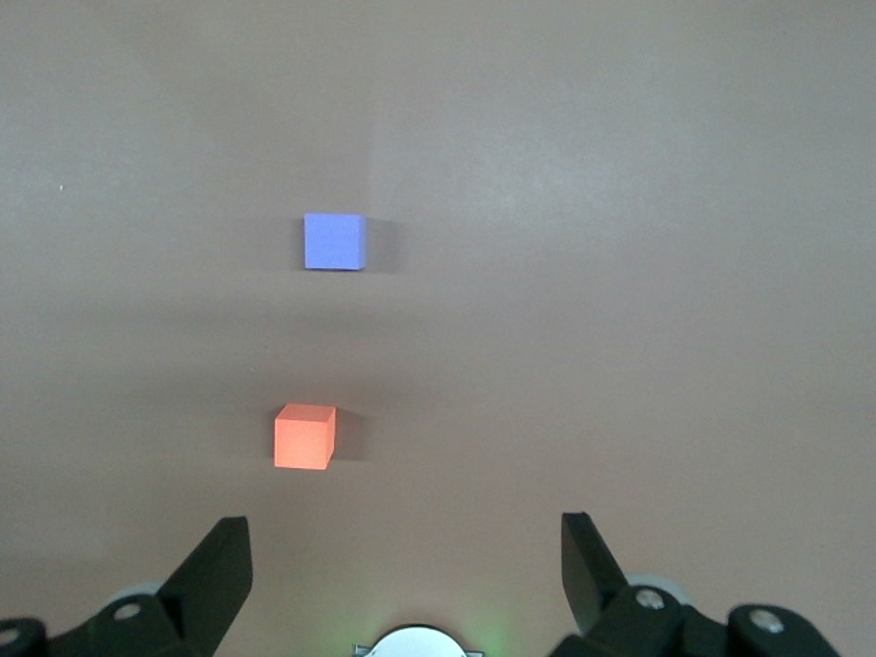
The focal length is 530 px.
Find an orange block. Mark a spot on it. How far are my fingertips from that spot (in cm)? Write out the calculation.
Where the fingertips would meet: at (406, 523), depth ≈ 16.4 cm
Orange block: at (303, 424), depth ≈ 62.5 cm
Forward = object depth - fingertip depth = 62.5 - 16.4 = 46.1 cm
Right of the fingertips ≈ -15.2 cm
Down from the fingertips ≈ 5.2 cm
Straight-line distance = √(forward² + right² + down²) = √(46.1² + (-15.2)² + 5.2²) = 48.8 cm
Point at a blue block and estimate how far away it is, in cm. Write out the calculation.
Location: (333, 236)
Opposite edges: (304, 242), (366, 242)
Size in pixels = 366 - 304 = 62 px
Physical size ≈ 6.7 cm
Distance = focal length · physical size / size in pixels = 530 · 6.7 / 62 = 57.3 cm
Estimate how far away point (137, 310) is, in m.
0.66
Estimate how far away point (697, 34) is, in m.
0.59
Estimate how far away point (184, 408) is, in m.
0.68
